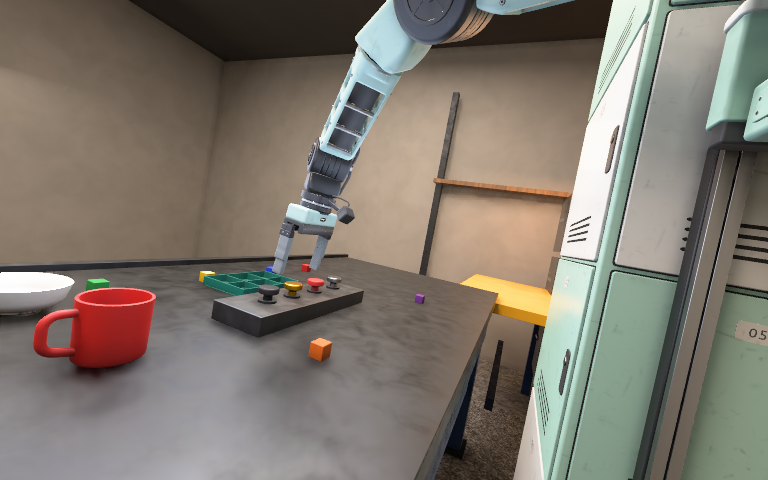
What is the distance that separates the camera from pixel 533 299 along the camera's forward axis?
5.853ft

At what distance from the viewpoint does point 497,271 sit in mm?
2941

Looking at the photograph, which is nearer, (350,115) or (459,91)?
(350,115)

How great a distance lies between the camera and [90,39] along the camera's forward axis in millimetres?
3160

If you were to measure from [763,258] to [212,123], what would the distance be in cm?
533.7

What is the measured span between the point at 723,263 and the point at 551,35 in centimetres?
324.9

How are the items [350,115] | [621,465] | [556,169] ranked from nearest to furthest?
[621,465], [350,115], [556,169]

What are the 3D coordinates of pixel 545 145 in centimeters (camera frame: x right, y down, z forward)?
(146.0, -85.4, 280.7)

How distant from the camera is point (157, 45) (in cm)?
369.6

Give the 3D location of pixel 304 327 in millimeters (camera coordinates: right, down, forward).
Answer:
(-172, 190, 673)

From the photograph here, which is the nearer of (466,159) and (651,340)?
(651,340)

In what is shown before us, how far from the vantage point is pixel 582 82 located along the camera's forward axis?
270.5 cm

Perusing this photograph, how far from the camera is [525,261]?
2847mm

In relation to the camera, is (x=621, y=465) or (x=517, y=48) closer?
(x=621, y=465)

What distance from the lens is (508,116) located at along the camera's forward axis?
2938 millimetres

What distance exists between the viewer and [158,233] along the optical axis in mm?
4096

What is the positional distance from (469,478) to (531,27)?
331.6 cm

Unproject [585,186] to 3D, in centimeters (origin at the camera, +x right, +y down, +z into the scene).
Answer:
(35.8, -9.5, 55.2)

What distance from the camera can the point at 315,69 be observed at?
3.843 m

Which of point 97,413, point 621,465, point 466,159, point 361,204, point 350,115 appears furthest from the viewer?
point 361,204

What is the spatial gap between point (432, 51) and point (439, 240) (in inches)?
78.00

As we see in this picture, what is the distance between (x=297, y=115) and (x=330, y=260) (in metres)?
2.892

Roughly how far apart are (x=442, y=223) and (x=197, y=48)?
3.987 meters
